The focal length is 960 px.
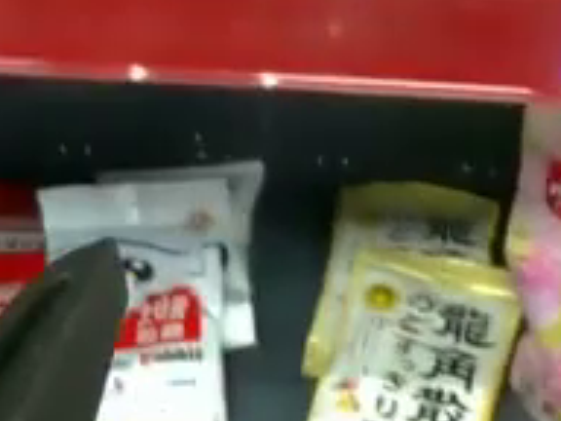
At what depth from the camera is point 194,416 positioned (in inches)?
26.28

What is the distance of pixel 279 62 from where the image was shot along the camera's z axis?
0.331 meters

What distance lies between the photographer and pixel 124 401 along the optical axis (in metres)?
0.675

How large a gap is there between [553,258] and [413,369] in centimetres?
14.6

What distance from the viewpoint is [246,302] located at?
718 millimetres

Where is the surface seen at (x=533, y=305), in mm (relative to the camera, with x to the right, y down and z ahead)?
(160, 60, 590)

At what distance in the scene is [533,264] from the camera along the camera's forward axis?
57.5 centimetres

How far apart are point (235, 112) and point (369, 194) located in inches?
4.95

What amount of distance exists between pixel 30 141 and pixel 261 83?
54.6cm

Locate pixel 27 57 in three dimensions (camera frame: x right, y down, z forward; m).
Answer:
(-0.085, -0.051, 0.346)

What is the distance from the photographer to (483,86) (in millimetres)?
320

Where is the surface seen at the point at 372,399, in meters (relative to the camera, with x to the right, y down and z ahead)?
(0.063, 0.131, 0.651)

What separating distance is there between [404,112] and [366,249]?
0.370ft

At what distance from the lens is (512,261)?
1.909 ft

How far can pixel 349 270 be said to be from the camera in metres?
0.728

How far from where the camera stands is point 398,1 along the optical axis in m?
0.317

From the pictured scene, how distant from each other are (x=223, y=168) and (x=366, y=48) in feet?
1.607
